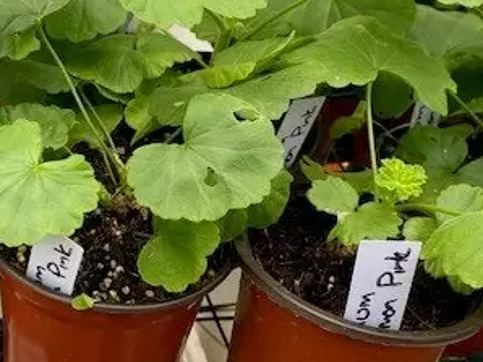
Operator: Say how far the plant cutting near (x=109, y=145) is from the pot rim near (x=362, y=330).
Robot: ~154 millimeters
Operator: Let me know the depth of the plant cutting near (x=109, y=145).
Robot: ~720 millimeters
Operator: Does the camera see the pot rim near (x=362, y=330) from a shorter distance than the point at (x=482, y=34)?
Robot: yes
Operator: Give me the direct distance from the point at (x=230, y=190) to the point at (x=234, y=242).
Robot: ~76 millimeters
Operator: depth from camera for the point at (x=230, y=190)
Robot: ~631 millimeters
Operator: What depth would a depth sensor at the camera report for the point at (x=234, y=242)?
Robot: ~701 millimeters
